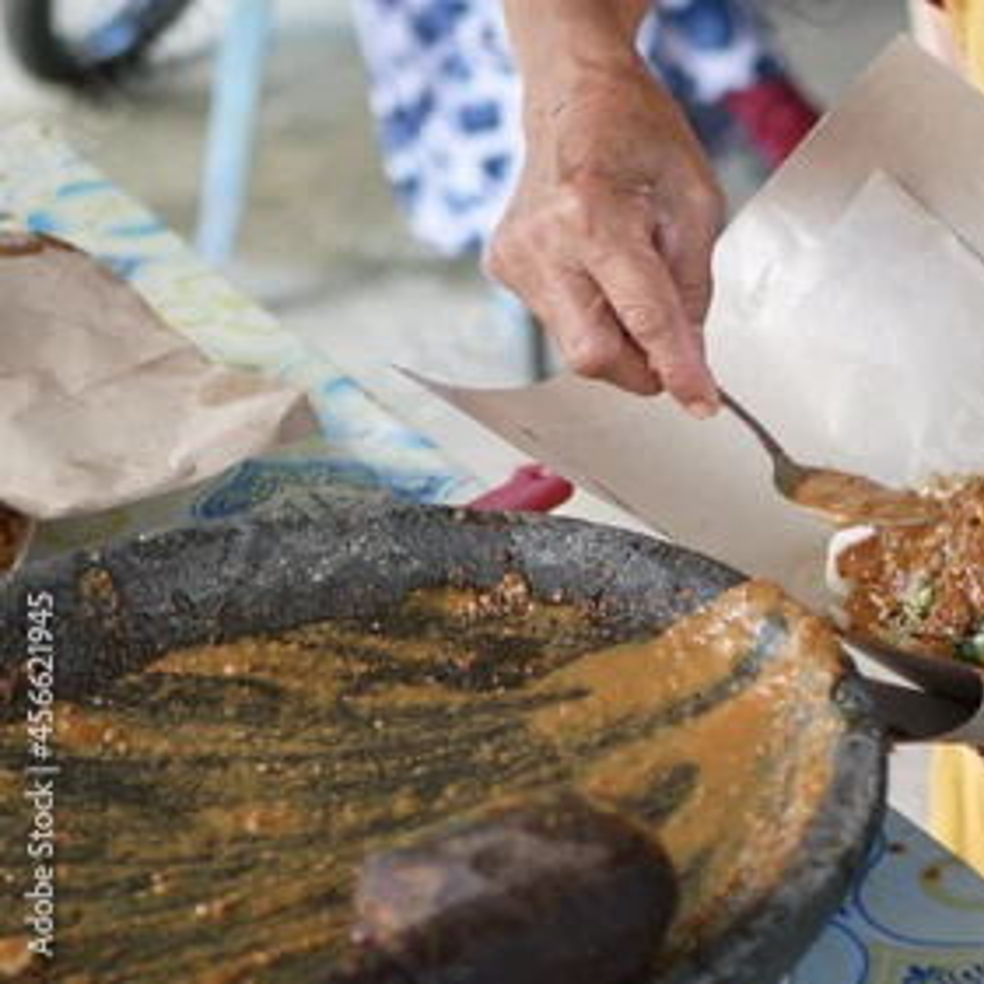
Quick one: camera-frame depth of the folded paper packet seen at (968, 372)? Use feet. about 4.4 ft
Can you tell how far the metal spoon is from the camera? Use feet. about 4.3 ft
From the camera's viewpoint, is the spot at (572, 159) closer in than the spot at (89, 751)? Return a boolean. false
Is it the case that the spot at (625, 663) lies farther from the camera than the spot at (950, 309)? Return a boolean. false
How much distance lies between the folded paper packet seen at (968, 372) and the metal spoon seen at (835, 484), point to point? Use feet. about 0.2 ft
